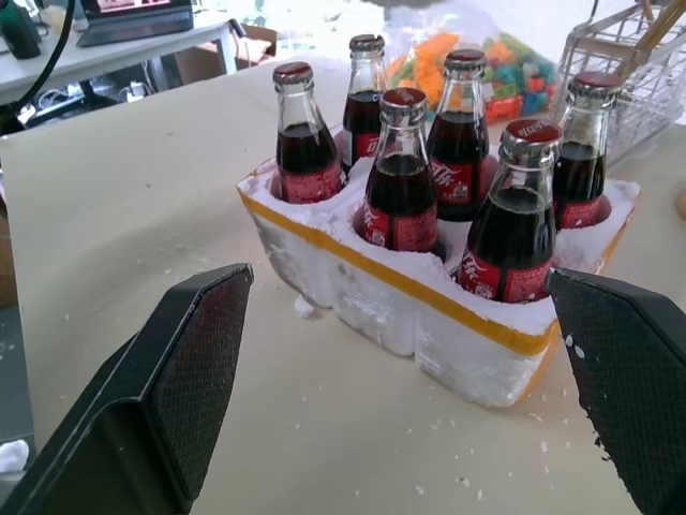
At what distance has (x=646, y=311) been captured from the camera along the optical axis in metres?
0.072

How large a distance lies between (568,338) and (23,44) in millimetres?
1486

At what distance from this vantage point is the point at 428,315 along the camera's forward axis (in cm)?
25.1

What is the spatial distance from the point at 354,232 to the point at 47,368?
285 millimetres

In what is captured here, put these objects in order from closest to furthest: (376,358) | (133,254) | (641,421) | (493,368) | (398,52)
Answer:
(641,421)
(493,368)
(376,358)
(133,254)
(398,52)

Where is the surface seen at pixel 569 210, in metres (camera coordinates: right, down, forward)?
(0.150, -0.030, 0.271)

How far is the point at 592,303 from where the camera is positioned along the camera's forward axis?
85mm

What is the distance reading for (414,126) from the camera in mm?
234

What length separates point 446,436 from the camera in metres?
0.280

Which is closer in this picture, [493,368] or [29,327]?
[493,368]

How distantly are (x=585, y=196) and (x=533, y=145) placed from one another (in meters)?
0.104

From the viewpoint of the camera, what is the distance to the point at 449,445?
10.87 inches

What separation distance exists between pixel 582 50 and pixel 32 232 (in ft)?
2.144

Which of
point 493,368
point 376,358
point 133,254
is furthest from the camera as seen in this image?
point 133,254

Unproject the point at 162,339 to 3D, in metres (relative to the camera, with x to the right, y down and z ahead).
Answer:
(-0.028, 0.013, 0.067)

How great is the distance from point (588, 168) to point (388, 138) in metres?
0.129

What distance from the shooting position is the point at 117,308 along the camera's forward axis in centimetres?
39.2

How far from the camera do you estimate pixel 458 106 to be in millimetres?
278

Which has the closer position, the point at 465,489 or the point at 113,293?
the point at 465,489

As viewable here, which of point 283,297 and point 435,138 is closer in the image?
point 435,138

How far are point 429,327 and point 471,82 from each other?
159 millimetres

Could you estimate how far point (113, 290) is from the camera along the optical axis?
410mm

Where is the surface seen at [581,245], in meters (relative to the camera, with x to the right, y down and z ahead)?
(0.148, -0.007, 0.255)
